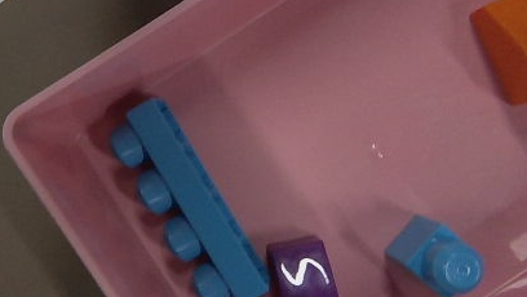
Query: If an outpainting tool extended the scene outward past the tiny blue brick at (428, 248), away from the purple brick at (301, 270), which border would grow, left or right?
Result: Right
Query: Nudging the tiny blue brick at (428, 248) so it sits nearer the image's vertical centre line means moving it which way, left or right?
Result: Left
